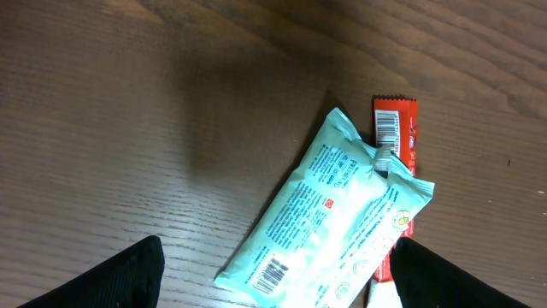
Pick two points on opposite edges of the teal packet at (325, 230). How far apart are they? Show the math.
Physical size ≈ 7.6 cm
Edges: (276, 196), (377, 266)
Size in pixels = sqrt((377 - 276)^2 + (266 - 196)^2) = 123 px
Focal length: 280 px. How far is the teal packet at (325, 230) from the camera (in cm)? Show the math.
Depth = focal length * physical size / size in pixels = 280 * 7.6 / 123 = 17.3 cm
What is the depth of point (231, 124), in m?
0.17
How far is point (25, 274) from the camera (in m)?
0.17
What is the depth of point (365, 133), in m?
0.19
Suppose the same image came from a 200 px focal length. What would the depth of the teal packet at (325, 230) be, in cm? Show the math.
Depth = focal length * physical size / size in pixels = 200 * 7.6 / 123 = 12.4 cm
